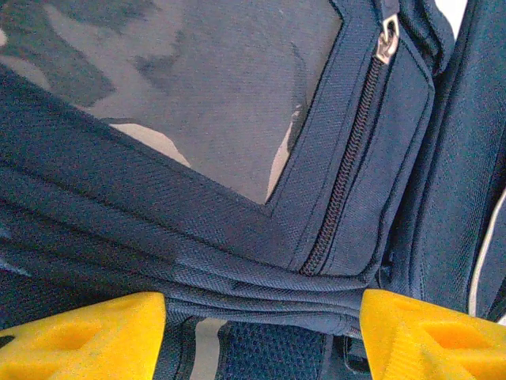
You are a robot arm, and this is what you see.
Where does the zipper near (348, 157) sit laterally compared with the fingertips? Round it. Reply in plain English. 4 centimetres right, roughly.
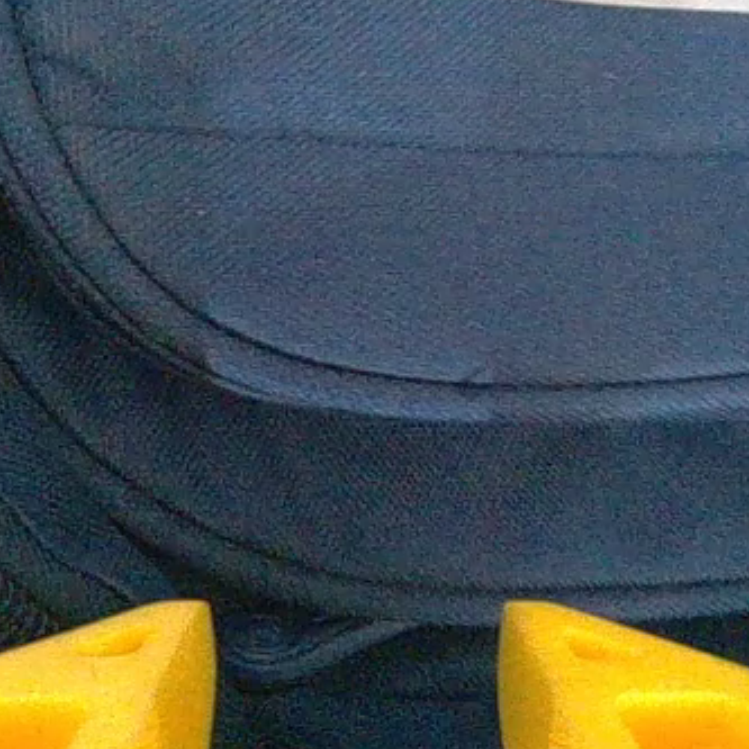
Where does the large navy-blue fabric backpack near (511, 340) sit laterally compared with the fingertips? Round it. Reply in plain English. 2 centimetres right, roughly.
